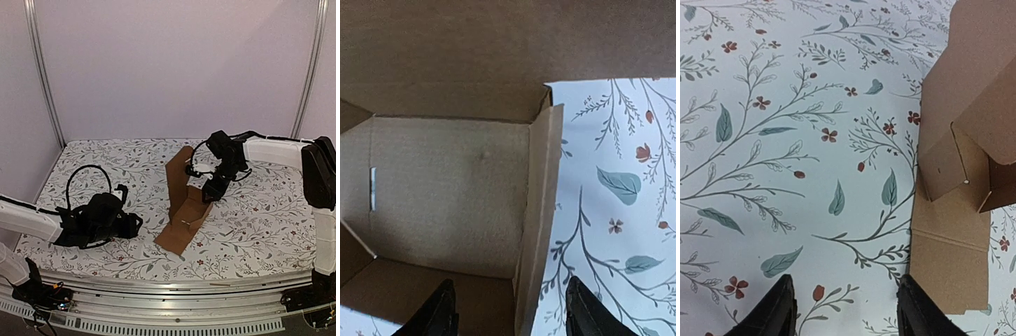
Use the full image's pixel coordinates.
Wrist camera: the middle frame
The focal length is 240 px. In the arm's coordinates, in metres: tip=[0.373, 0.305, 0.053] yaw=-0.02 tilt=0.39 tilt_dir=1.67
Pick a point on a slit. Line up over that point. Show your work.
Slit: pixel (372, 189)
Going straight down, the gripper lands at: (513, 248)
Gap right in the picture ≈ -0.096 m
Gap up in the picture ≈ 0.037 m
Picture right, in the arm's axes = (cos(yaw), sin(yaw)) = (cos(-0.02), sin(-0.02)) = (1.000, -0.020)
Picture up, in the arm's axes = (-sin(yaw), cos(yaw)) = (0.020, 1.000)
Move = gap right * picture right + gap up * picture up = -0.096 * (1.000, -0.020) + 0.037 * (0.020, 1.000) = (-0.095, 0.039) m
Target = tip + move = (0.373, 0.305) + (-0.095, 0.039) = (0.278, 0.344) m
Length of the move = sqrt((-0.095)^2 + 0.039^2) = 0.103 m
Lined up before the move (within 0.02 m)? 0.103 >= 0.02, so no
